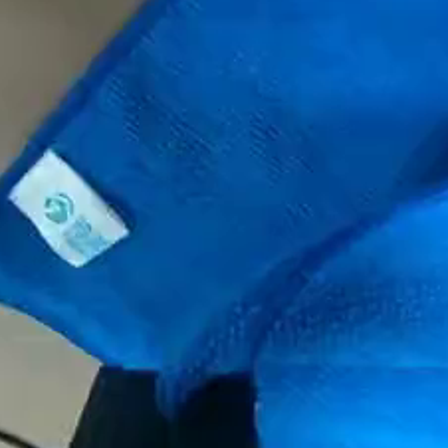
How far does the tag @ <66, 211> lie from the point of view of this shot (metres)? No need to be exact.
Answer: From where the picture was taken, the tag @ <66, 211> is about 0.23 m away.
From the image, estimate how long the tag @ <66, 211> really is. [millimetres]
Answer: End to end, the tag @ <66, 211> spans about 34 mm.
